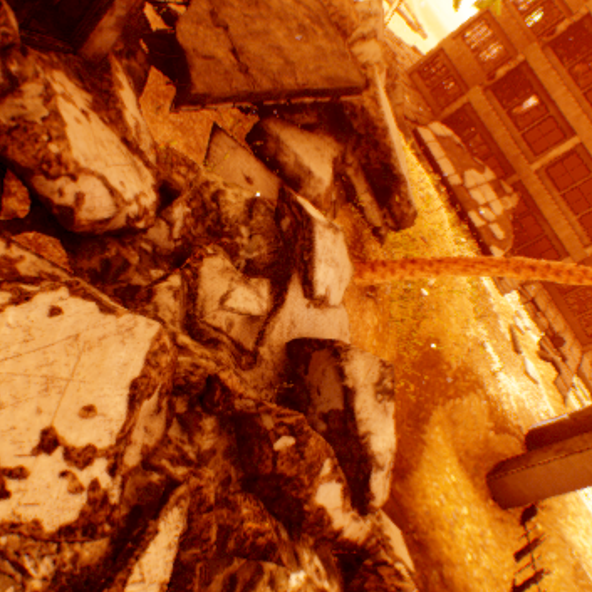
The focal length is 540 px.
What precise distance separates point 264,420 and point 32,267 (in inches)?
97.9

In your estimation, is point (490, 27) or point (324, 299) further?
point (490, 27)

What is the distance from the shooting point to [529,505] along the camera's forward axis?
18343 millimetres

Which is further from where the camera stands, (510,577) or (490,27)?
(490,27)

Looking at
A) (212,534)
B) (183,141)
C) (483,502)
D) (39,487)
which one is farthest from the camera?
(483,502)

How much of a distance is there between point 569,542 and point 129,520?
63.7 feet

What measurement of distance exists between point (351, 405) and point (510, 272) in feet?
16.4

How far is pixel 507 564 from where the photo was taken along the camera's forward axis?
53.9 ft

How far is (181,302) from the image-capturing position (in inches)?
238

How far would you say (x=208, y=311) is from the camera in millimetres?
6270

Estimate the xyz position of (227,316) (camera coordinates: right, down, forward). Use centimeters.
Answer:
(-85, 25, 636)

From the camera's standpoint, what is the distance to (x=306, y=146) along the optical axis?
33.0 feet

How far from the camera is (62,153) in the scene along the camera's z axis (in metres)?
4.66

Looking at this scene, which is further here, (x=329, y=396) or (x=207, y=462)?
(x=329, y=396)

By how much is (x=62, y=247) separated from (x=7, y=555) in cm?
307

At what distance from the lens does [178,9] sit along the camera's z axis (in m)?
10.5

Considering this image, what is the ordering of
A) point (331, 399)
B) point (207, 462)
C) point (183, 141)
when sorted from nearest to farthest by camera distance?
point (207, 462)
point (331, 399)
point (183, 141)

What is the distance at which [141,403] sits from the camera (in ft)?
13.0

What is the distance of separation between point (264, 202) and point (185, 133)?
77.0 inches

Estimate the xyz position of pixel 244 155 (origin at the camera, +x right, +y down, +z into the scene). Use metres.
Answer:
(-0.92, -2.37, 9.11)

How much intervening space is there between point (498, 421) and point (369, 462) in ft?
47.4

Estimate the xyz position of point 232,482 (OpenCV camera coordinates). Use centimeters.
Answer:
(-59, 168, 475)

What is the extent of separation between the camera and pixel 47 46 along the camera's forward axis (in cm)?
587
